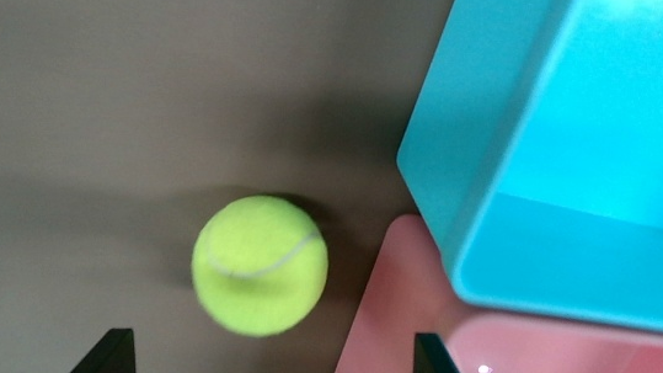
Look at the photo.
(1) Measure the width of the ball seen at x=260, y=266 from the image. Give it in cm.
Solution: approximately 6.5 cm
